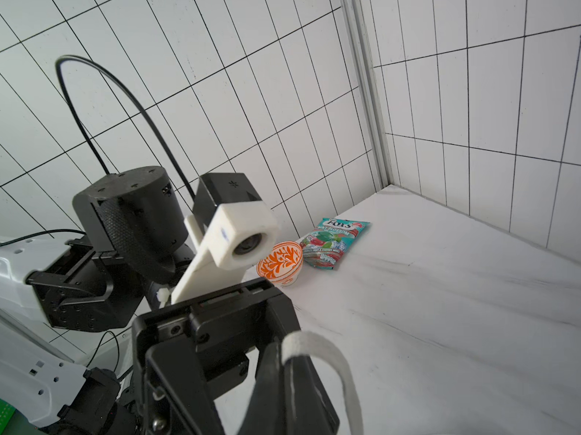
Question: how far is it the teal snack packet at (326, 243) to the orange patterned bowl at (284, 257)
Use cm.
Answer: 10.5 cm

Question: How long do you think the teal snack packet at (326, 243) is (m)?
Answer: 0.153 m

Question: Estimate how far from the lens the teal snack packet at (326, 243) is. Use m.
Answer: 0.588 m

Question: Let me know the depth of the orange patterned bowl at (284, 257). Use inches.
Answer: 23.3 in

